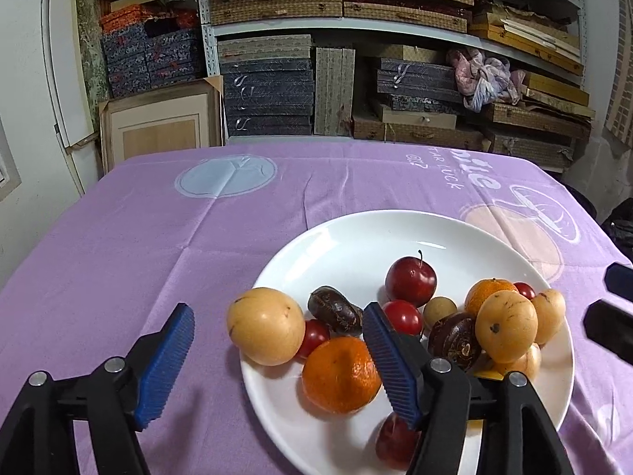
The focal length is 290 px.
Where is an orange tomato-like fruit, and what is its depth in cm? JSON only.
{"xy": [339, 375], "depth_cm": 13.6}
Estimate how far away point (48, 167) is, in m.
0.968
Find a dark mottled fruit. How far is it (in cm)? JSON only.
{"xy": [328, 305], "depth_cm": 17.5}
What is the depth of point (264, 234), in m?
0.318
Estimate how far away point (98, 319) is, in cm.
22.8
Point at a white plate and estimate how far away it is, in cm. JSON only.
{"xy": [349, 252], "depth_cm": 25.5}
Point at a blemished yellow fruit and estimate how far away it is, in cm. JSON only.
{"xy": [263, 320], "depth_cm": 14.8}
